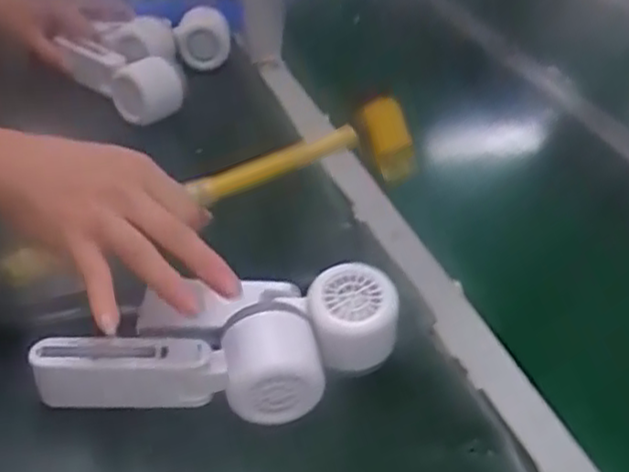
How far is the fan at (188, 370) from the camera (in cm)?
42.8
